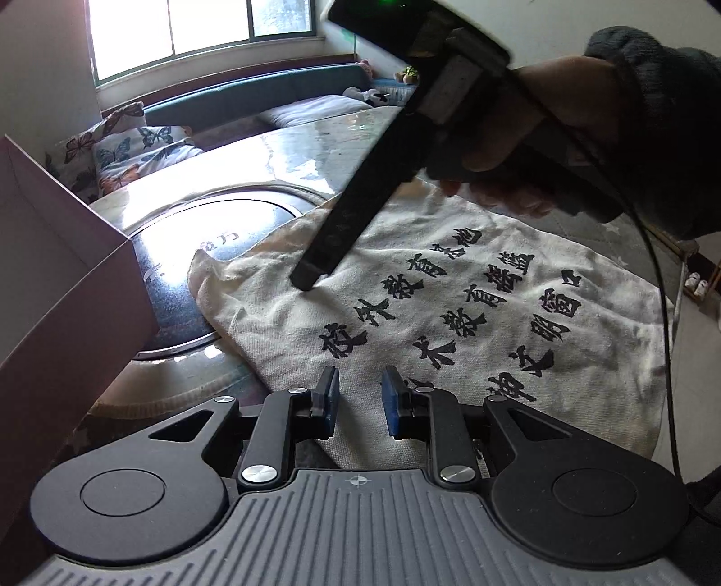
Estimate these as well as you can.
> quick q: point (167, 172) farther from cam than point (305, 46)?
No
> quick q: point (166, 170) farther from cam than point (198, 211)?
Yes
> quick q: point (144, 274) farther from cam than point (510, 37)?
No
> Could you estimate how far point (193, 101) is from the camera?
160.3 centimetres
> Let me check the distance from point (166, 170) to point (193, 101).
159.8 centimetres
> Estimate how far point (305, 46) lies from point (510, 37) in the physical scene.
187.1 centimetres
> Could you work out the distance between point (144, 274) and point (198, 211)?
12.0 centimetres
